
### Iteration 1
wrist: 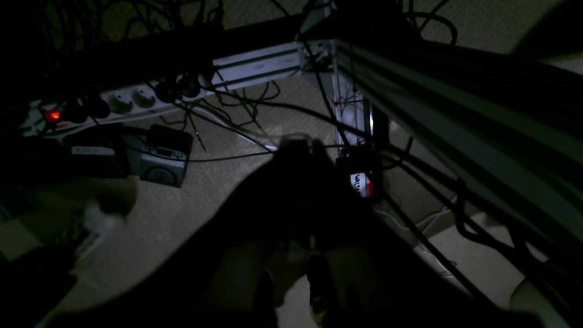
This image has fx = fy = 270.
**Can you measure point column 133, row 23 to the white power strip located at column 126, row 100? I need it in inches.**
Estimated: 5.6 inches.


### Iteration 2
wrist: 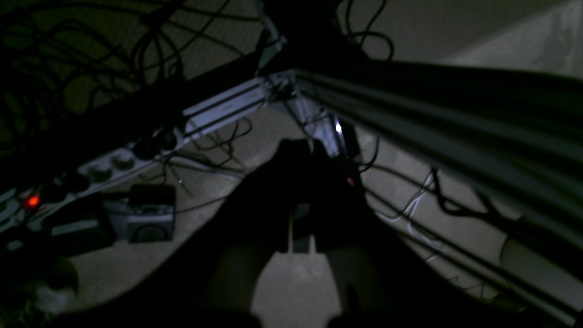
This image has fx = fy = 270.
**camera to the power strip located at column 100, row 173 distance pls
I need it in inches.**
18.2 inches.

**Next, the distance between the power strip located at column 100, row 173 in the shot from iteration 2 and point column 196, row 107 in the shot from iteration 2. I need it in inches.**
Just about 7.7 inches.

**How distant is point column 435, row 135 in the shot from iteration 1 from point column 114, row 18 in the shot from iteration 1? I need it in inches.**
Around 22.4 inches.

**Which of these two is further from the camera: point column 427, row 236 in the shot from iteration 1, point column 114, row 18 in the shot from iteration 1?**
The farther one is point column 427, row 236 in the shot from iteration 1.

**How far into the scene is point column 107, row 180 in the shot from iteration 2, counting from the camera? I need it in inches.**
About 18.8 inches from the camera.

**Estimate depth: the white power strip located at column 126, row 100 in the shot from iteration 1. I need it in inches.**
Approximately 19.1 inches.

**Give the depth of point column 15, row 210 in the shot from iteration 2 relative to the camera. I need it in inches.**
17.9 inches, roughly.

